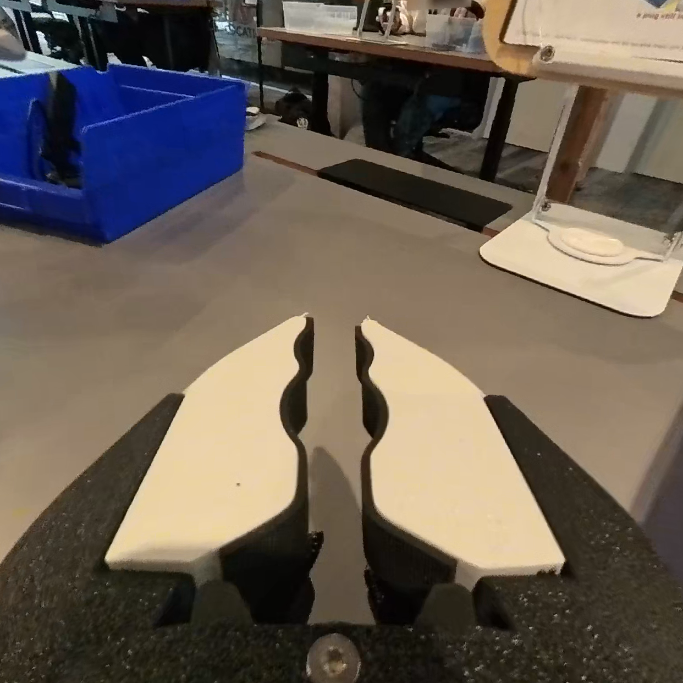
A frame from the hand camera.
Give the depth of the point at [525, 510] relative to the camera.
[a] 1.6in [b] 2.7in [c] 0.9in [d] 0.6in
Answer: b
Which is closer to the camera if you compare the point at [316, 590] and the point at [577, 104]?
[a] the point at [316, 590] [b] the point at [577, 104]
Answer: a
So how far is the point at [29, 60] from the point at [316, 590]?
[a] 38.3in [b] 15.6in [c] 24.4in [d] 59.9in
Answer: d
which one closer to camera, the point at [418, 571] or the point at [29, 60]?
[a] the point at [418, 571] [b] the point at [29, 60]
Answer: a
